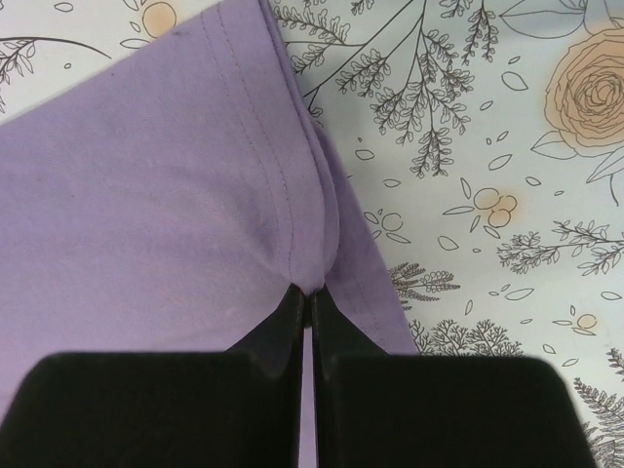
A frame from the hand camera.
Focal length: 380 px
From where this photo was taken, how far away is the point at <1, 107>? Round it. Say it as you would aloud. fifteen centimetres
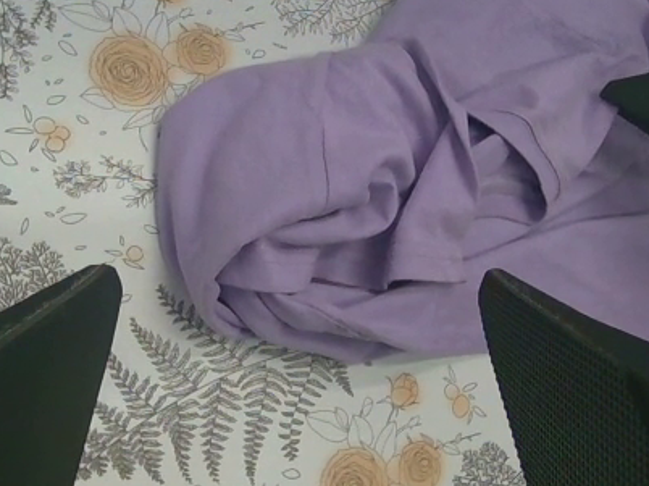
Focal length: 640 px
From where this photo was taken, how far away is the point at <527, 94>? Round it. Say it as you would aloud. thirty-nine centimetres
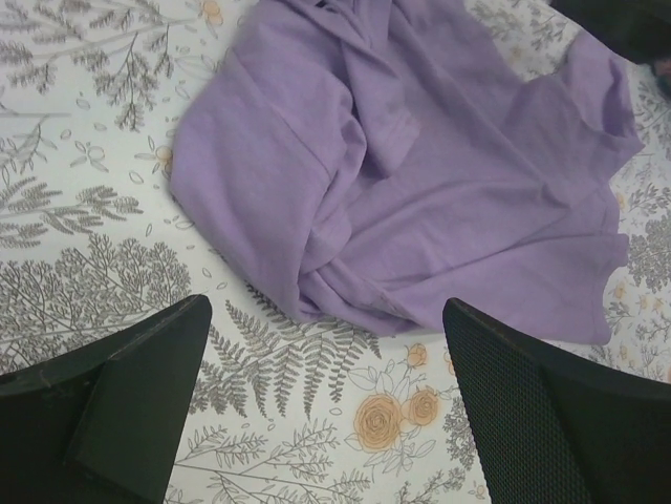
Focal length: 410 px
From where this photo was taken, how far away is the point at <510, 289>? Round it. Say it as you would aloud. thirty-six centimetres
